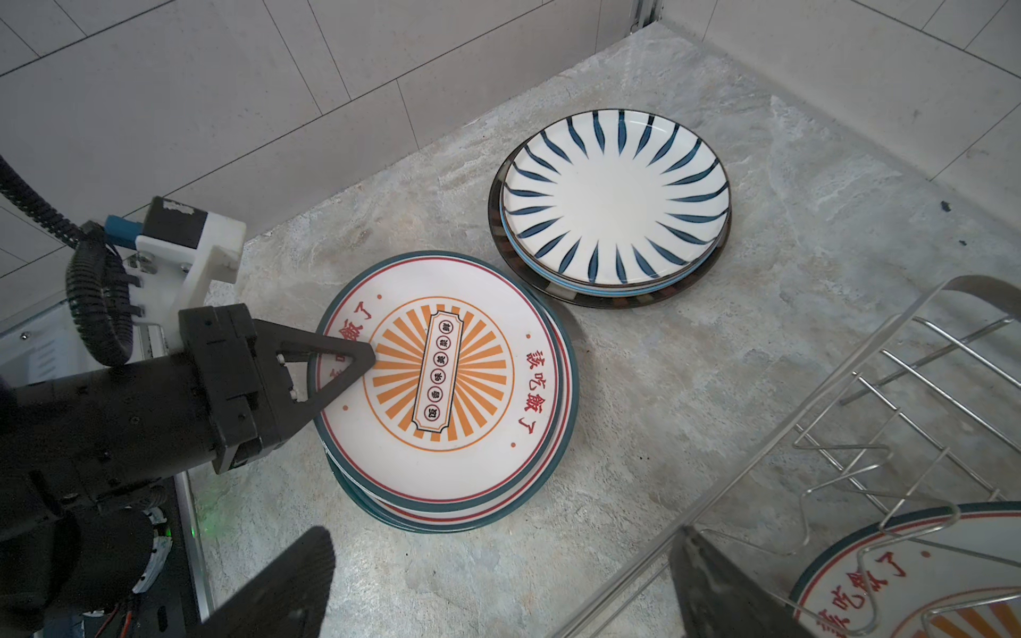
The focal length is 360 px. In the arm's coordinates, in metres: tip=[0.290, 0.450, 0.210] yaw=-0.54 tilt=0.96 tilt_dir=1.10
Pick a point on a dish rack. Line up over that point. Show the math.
Dish rack: at (895, 442)
Going straight down, the gripper lands at: (522, 545)
Offset right in the picture ≈ 0.276 m
Offset up in the picture ≈ 0.064 m
Picture right, in the arm's axes = (cos(yaw), sin(yaw)) = (cos(-0.54), sin(-0.54)) = (0.858, -0.514)
Picture up, in the arm's axes = (-sin(yaw), cos(yaw)) = (0.514, 0.858)
Move = offset right · picture right + offset up · picture up = 0.276 · (0.858, -0.514) + 0.064 · (0.514, 0.858) = (0.270, -0.087) m
Goal = tip + move = (0.290, 0.450) + (0.270, -0.087) = (0.560, 0.363) m
Length of the move = √(0.270² + (-0.087)²) = 0.284 m
Already lined up (within 0.02 m)? 0.284 ≥ 0.02, so no
